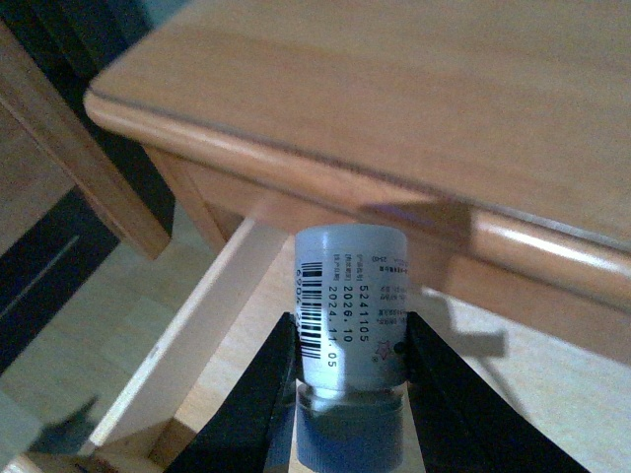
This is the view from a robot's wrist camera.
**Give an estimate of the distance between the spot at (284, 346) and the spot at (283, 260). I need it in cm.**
Approx. 31 cm.

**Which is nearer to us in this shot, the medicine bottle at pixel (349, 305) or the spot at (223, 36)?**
The medicine bottle at pixel (349, 305).

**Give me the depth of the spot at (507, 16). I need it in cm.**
Approx. 22 cm.

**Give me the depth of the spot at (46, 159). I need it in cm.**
Approx. 55 cm.

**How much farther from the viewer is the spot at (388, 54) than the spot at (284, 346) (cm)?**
Approx. 13 cm.

